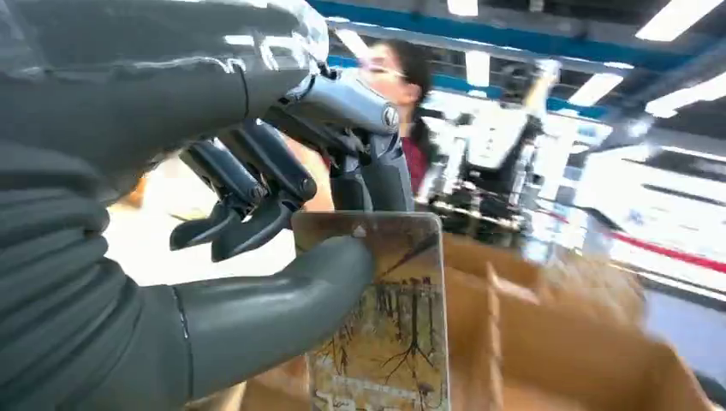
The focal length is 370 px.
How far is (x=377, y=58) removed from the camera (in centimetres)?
82.2

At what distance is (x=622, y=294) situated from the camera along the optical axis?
0.243 metres

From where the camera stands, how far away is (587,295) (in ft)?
0.804

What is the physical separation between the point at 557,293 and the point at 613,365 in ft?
0.198

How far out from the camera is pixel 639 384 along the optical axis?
0.798 ft

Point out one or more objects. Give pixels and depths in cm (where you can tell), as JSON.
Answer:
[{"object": "box", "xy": [549, 342], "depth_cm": 25.4}, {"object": "card", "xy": [384, 330]}]

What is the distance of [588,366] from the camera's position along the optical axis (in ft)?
0.821

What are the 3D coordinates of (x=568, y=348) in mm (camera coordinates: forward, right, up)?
(251, 138, -97)

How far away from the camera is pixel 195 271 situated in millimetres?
422

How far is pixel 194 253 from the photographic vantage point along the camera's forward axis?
46.9 centimetres

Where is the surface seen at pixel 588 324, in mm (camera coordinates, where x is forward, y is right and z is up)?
(243, 146, -79)

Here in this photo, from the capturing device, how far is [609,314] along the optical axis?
0.787 feet
